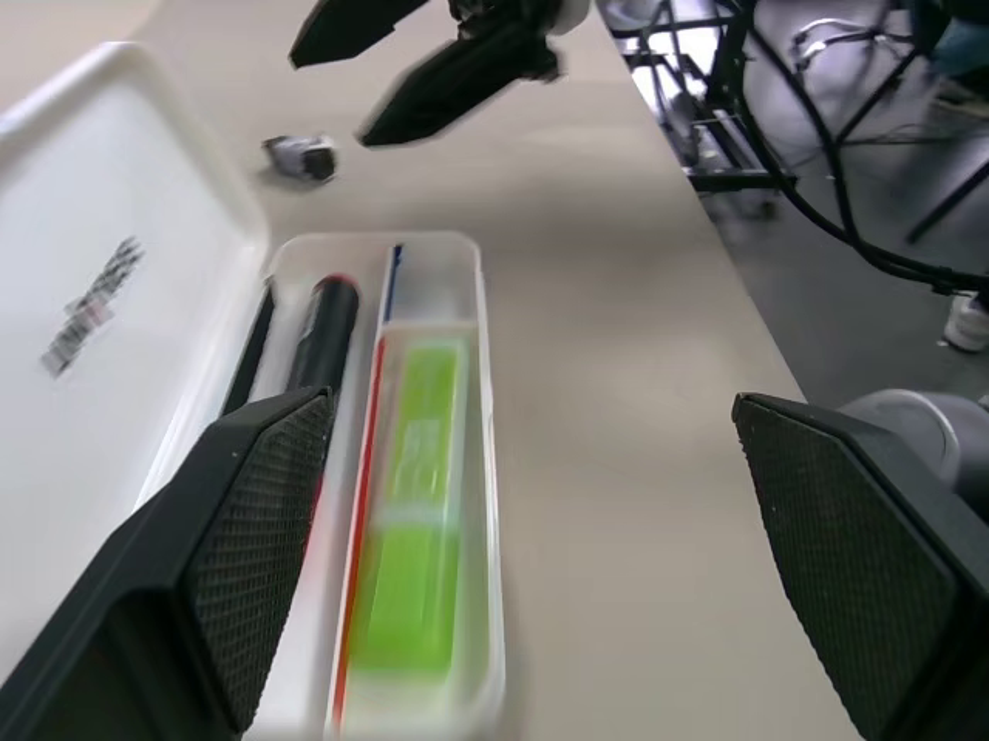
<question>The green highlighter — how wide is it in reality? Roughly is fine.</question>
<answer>2 centimetres</answer>
